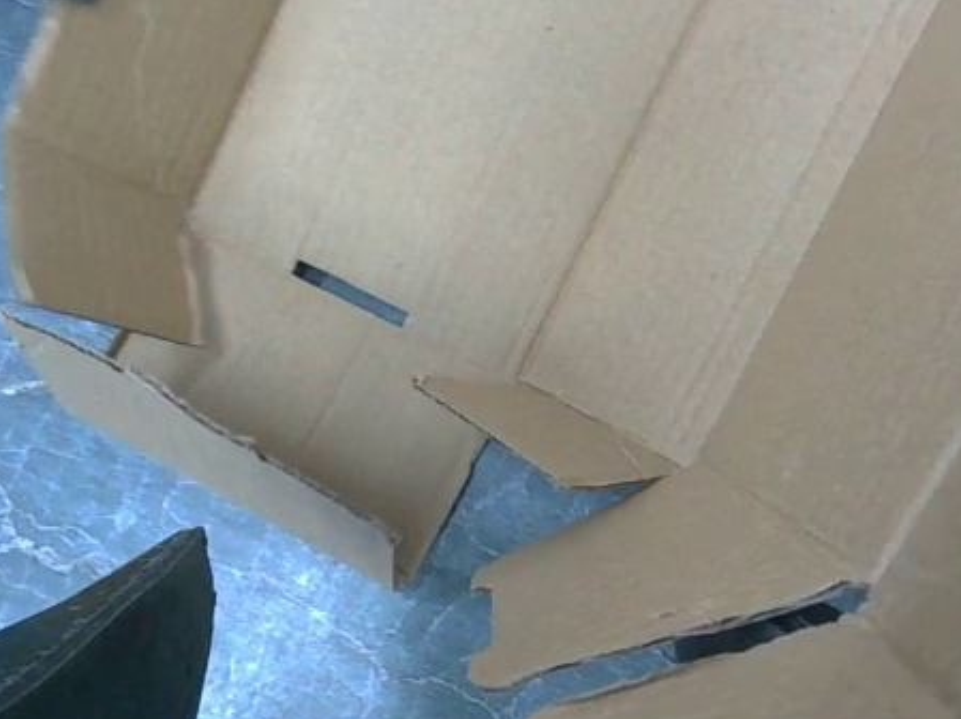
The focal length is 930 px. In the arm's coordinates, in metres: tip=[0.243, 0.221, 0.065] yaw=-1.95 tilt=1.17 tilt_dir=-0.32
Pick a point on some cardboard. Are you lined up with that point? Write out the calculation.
Cardboard: at (658, 118)
Where the gripper would land, going straight down: (480, 589)
Offset right in the picture: about 0.042 m
Offset up in the picture: about 0.097 m
Picture right, in the arm's axes = (cos(yaw), sin(yaw)) = (cos(-1.95), sin(-1.95)) = (-0.370, -0.929)
Picture up, in the arm's axes = (-sin(yaw), cos(yaw)) = (0.929, -0.370)
Move = offset right * picture right + offset up * picture up = 0.042 * (-0.370, -0.929) + 0.097 * (0.929, -0.370) = (0.075, -0.075) m
New position = tip + move = (0.243, 0.221) + (0.075, -0.075) = (0.318, 0.146) m
Distance to move = sqrt(0.075^2 + (-0.075)^2) = 0.106 m
Lined up (within 0.02 m)? 0.106 >= 0.02, so no
